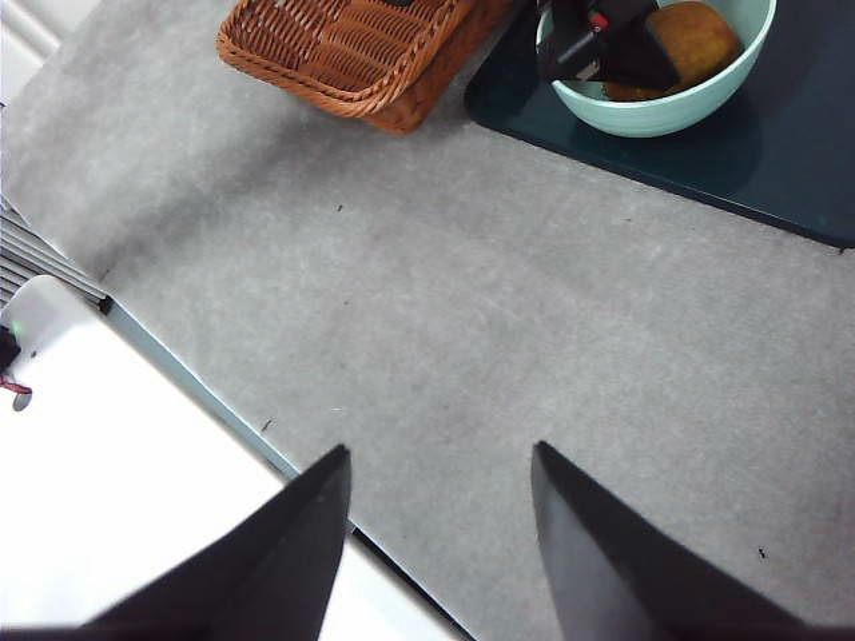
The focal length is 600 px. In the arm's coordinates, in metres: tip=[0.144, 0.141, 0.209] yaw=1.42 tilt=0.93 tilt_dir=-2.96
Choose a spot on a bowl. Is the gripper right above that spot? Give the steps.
Bowl: at (660, 116)
Spot straight below the gripper: (600, 563)
Offset right in the image ≈ 0.062 m
Offset up in the image ≈ 0.203 m
Image right, in the arm's axes = (cos(yaw), sin(yaw)) = (cos(1.42), sin(1.42)) = (0.150, 0.989)
Image up, in the arm's axes = (-sin(yaw), cos(yaw)) = (-0.989, 0.150)
Move = offset right × image right + offset up × image up = 0.062 × (0.150, 0.989) + 0.203 × (-0.989, 0.150) = (-0.191, 0.092) m
New position = tip + move = (0.144, 0.141) + (-0.191, 0.092) = (-0.047, 0.233) m
Length of the move = √((-0.191)² + 0.092²) = 0.212 m
Lined up (within 0.02 m)? 0.212 ≥ 0.02, so no
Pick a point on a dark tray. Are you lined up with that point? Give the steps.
Dark tray: at (770, 159)
Spot straight below the gripper: (600, 563)
Offset right in the image ≈ 0.113 m
Offset up in the image ≈ 0.195 m
Image right, in the arm's axes = (cos(yaw), sin(yaw)) = (cos(1.42), sin(1.42)) = (0.150, 0.989)
Image up, in the arm's axes = (-sin(yaw), cos(yaw)) = (-0.989, 0.150)
Move = offset right × image right + offset up × image up = 0.113 × (0.150, 0.989) + 0.195 × (-0.989, 0.150) = (-0.176, 0.141) m
New position = tip + move = (0.144, 0.141) + (-0.176, 0.141) = (-0.032, 0.282) m
Length of the move = √((-0.176)² + 0.141²) = 0.226 m
Lined up (within 0.02 m)? 0.226 ≥ 0.02, so no
